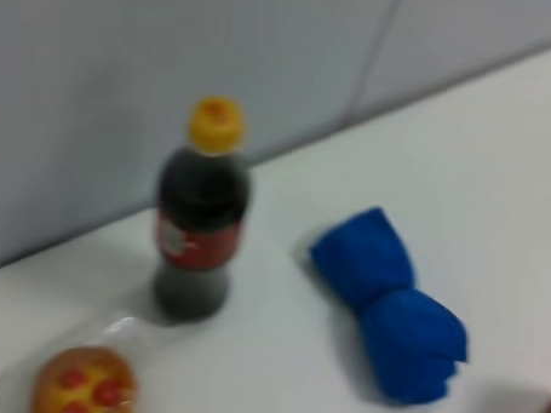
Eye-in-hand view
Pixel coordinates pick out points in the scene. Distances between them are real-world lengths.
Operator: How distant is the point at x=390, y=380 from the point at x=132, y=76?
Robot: 0.283 meters
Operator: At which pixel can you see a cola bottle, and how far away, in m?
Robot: x=205, y=212, 0.435 meters
